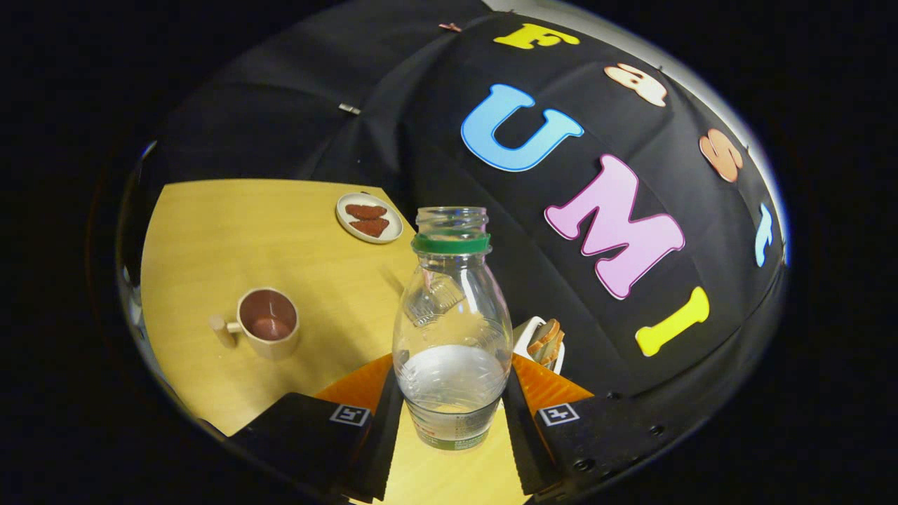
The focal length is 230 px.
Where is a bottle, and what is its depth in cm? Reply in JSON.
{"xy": [452, 330], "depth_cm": 9.1}
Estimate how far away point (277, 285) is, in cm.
33.3
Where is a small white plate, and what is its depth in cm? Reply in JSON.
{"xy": [370, 217], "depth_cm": 63.3}
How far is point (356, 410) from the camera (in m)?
0.067
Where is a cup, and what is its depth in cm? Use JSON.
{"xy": [266, 324], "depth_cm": 25.6}
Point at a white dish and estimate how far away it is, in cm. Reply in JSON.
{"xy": [527, 334], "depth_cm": 40.1}
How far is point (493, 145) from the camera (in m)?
0.582
